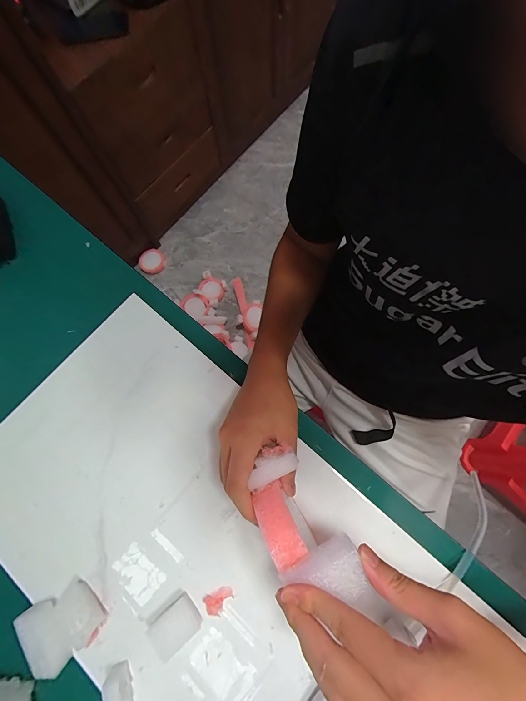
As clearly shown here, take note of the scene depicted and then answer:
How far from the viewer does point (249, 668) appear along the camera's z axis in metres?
0.289

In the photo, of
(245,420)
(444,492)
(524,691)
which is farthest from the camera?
(444,492)

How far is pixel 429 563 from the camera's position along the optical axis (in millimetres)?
304

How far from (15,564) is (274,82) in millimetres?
1514

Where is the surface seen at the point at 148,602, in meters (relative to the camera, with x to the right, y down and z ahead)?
(-0.113, 0.250, 0.307)

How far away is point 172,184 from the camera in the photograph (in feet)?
3.828

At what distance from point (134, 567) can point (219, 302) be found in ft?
3.235

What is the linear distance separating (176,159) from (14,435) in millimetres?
1058

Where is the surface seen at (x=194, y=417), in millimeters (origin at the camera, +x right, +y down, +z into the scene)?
(-77, 75, 348)

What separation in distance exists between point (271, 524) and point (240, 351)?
899mm

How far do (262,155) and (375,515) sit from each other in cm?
146.0

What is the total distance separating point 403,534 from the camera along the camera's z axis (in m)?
0.312

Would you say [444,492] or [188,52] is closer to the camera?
[444,492]

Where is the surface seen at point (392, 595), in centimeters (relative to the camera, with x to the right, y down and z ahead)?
(8.0, 15.2, 19.2)

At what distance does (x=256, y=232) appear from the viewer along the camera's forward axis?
4.193ft

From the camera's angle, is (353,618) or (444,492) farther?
(444,492)

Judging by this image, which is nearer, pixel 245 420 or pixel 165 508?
pixel 245 420

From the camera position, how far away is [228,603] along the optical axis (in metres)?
0.301

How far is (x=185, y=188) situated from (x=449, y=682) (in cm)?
142.4

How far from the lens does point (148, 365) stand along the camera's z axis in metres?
0.364

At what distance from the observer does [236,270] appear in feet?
4.068

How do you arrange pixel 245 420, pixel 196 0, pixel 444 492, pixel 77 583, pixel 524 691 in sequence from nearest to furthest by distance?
pixel 524 691
pixel 245 420
pixel 77 583
pixel 444 492
pixel 196 0

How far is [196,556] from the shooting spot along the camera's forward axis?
12.36 inches
